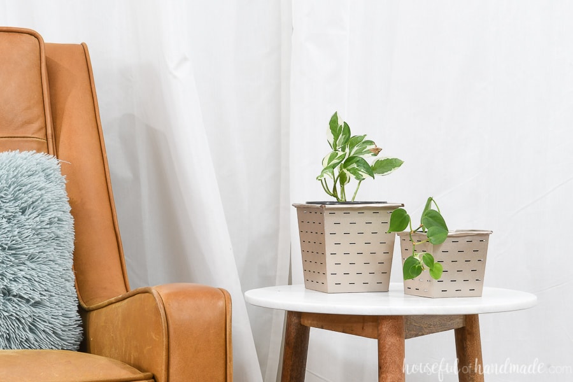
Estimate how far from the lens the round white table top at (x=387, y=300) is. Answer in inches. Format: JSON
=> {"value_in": 46.4}
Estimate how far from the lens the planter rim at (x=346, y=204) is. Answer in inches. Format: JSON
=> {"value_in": 49.7}
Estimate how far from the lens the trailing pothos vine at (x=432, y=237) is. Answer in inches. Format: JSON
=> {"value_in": 46.6}
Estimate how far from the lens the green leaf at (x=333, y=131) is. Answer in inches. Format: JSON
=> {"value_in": 51.4}
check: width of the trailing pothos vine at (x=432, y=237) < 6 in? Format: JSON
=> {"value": true}
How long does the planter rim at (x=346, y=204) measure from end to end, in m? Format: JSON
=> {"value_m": 0.161}
